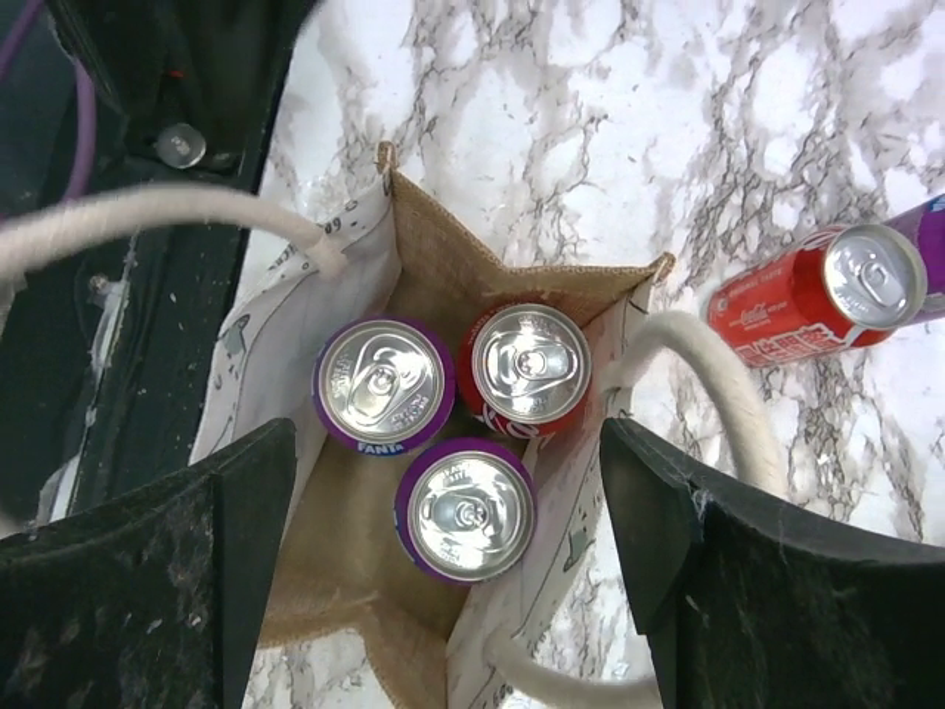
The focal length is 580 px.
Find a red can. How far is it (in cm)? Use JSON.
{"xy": [837, 291], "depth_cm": 27.9}
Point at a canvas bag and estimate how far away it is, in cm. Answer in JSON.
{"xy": [335, 516], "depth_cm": 34.9}
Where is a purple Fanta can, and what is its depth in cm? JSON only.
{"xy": [920, 225], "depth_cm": 30.5}
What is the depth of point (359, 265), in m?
0.262
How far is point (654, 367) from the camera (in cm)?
38.4
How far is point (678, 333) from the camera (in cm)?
14.6
